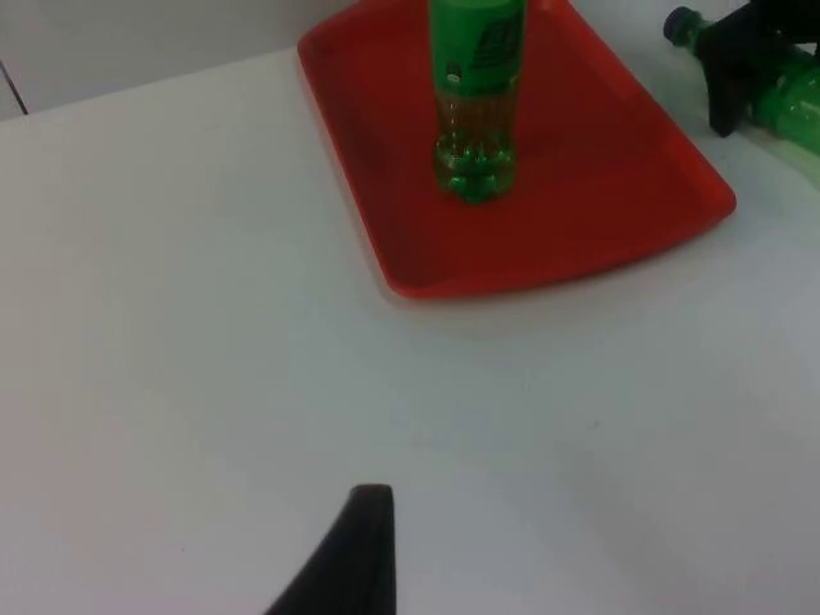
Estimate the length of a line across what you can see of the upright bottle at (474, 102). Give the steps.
Real size ~ 5.4 cm
Edges: (436, 102), (515, 102)
Size in the image = 515 - 436 = 79 px
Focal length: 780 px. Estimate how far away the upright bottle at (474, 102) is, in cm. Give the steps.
Distance from the camera = focal length * real size / size in the image = 780 * 5.4 / 79 = 53.3 cm
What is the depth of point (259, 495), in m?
0.445
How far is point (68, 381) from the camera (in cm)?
50.3
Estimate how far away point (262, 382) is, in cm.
49.4
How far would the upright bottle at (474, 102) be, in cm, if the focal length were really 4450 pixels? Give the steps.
Distance from the camera = focal length * real size / size in the image = 4450 * 5.4 / 79 = 304.2 cm
